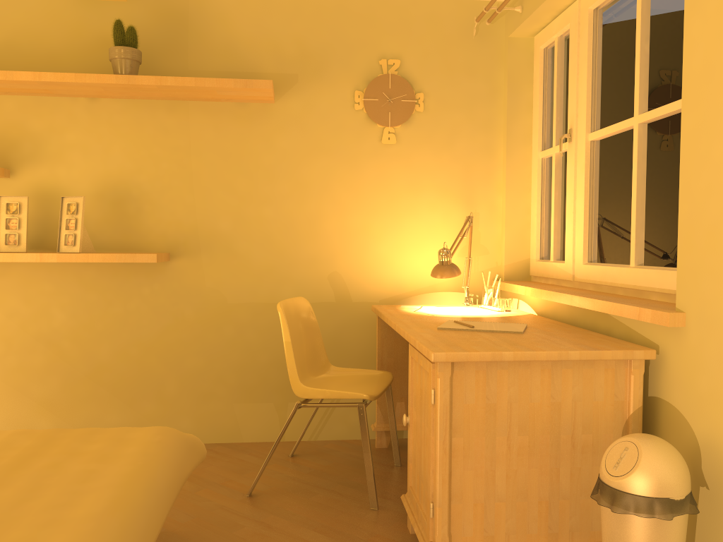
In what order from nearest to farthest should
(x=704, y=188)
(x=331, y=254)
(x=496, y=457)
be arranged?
(x=704, y=188) < (x=496, y=457) < (x=331, y=254)

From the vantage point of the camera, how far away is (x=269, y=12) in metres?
3.15

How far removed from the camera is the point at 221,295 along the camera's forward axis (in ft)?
10.4

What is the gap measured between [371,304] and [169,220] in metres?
1.11

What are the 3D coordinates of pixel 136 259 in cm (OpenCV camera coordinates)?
(-102, -5, 284)

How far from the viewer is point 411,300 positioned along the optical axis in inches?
129

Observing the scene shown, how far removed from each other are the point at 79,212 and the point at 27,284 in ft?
1.68

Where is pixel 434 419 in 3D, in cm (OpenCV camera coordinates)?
(21, 44, 184)

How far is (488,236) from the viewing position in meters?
3.32

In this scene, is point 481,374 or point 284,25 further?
point 284,25

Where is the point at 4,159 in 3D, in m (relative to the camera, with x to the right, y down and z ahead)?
(-1.73, -0.54, 3.04)

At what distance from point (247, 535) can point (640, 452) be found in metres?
1.35

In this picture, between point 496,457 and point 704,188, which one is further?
point 496,457

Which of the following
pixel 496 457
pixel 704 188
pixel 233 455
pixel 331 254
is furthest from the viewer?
pixel 331 254

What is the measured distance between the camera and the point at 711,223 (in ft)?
5.42

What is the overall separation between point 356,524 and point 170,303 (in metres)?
1.49

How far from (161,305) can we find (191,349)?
27 centimetres

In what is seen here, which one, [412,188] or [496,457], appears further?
[412,188]

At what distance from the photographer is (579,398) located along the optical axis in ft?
6.14

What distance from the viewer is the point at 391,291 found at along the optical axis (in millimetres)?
3274

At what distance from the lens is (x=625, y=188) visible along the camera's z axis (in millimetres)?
2372

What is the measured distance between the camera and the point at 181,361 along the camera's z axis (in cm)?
317

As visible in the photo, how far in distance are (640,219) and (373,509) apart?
1.48 meters
